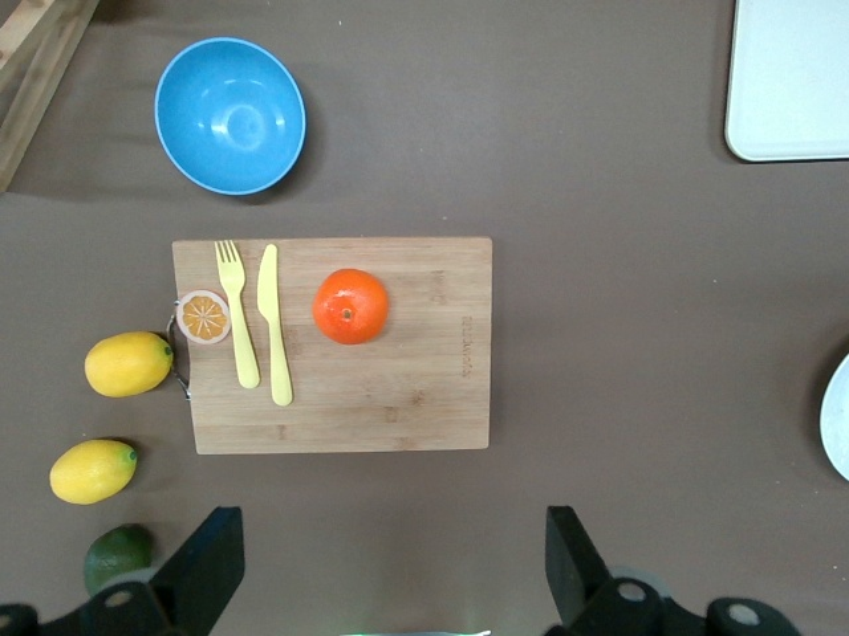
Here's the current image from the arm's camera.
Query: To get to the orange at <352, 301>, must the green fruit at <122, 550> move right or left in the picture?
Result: right
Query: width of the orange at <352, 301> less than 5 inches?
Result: Yes.
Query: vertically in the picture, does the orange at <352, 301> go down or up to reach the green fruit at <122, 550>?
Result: down
